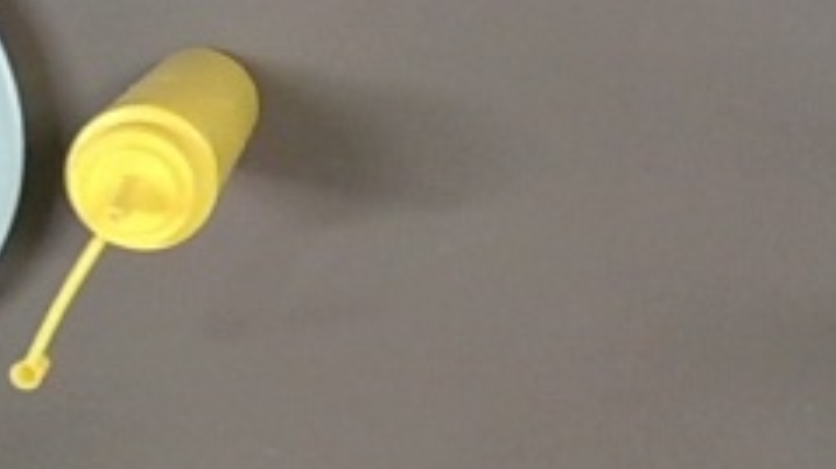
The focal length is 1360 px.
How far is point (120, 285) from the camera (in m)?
0.586
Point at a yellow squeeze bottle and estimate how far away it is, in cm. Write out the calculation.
Location: (148, 166)
Endpoints: (67, 164), (151, 249)
Span in pixels = √((151 - 67)² + (249 - 164)²) = 120 px
Physical span ≈ 3.7 cm
Depth = focal length × physical span / span in pixels = 1360 × 3.7 / 120 = 41.9 cm
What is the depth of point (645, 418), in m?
0.597
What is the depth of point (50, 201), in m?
0.577
